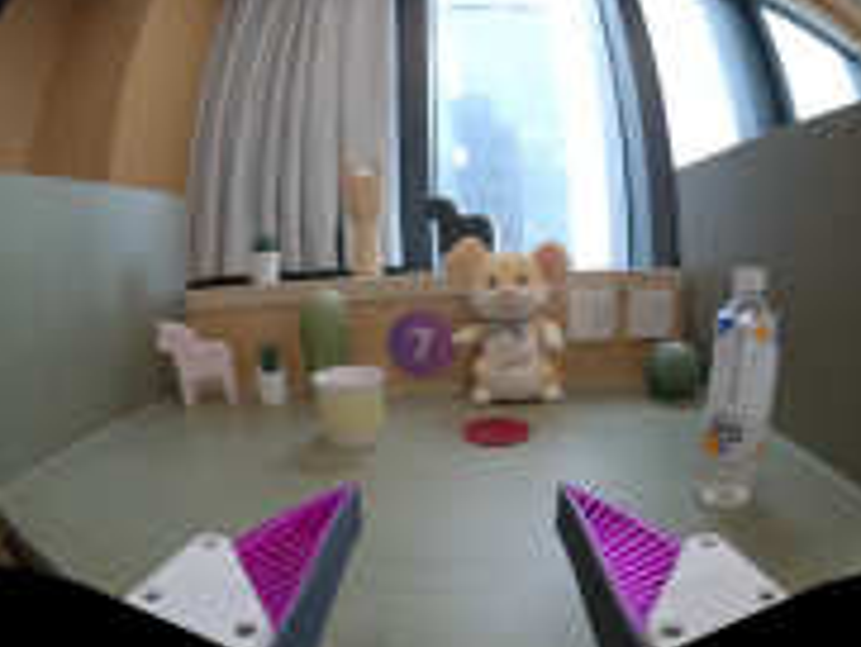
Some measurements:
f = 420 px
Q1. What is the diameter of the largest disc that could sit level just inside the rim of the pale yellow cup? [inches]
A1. 3.4 in

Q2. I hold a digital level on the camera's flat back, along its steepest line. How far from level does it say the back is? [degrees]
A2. 82°

